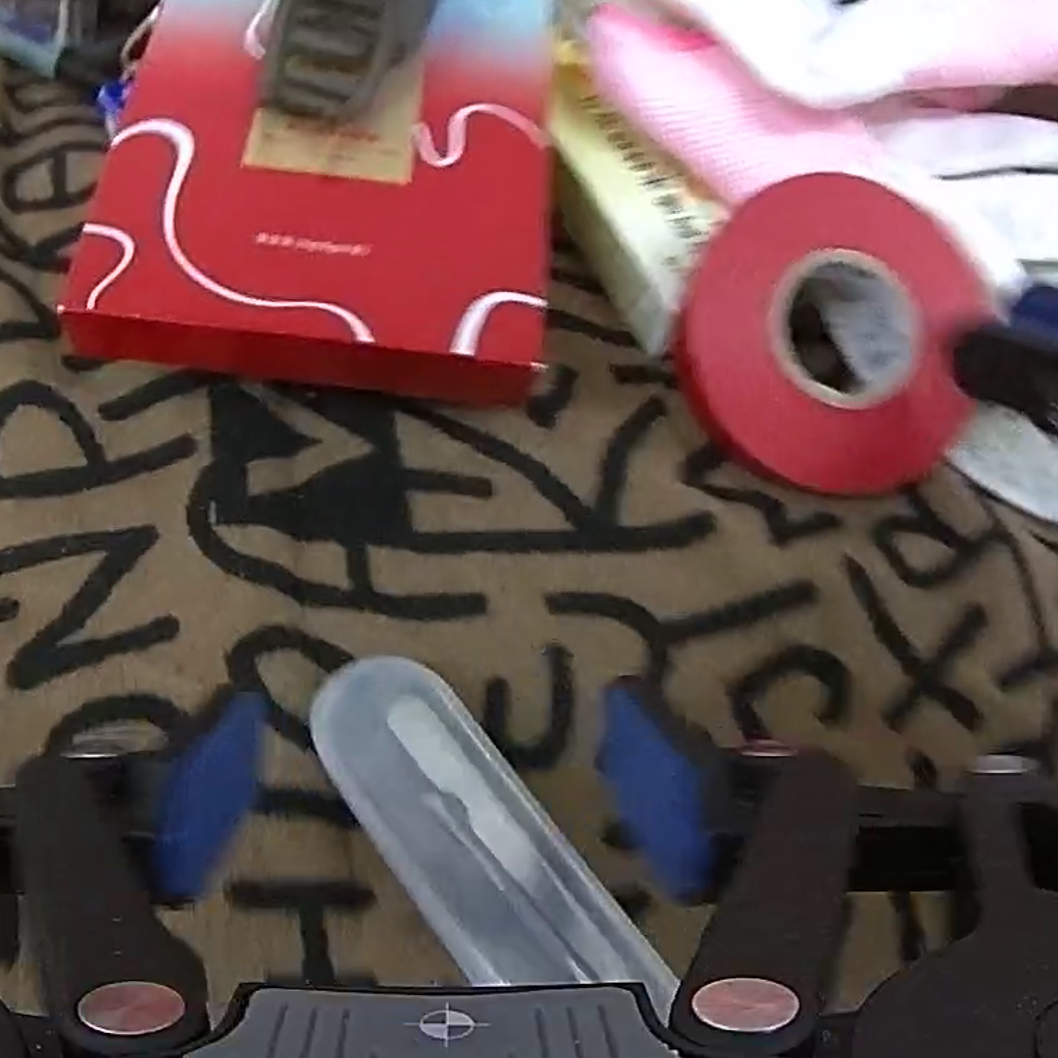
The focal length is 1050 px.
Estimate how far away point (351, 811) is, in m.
0.187
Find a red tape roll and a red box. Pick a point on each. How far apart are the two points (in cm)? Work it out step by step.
Red tape roll: pixel (850, 245), depth ≈ 22.4 cm
Red box: pixel (383, 250), depth ≈ 22.3 cm
Offset across the image ≈ 10.7 cm
Depth offset = 22.4 - 22.3 = 0.1 cm
Straight-line distance = √(offset across the image² + depth offset²) = √(10.7² + 0.1²) = 10.7 cm
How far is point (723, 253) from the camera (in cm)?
22.6
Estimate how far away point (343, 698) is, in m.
0.200
